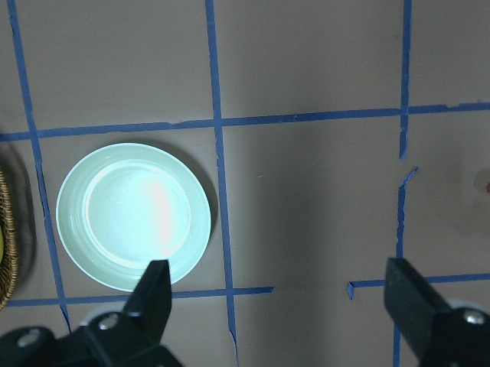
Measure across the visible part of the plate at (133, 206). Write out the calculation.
Actual span ≈ 19.7 cm
Opposite edges: (58, 229), (207, 202)
Span in pixels = √((207 − 58)² + (229 − 202)²) = 151 px
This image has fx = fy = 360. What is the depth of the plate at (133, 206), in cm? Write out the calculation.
Distance = focal length × actual span / span in pixels = 360 × 19.7 / 151 = 47.0 cm
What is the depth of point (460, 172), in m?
0.475
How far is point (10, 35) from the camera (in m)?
0.436
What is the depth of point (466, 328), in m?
0.096
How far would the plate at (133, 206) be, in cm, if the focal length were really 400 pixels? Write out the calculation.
Distance = focal length × actual span / span in pixels = 400 × 19.7 / 151 = 52.2 cm
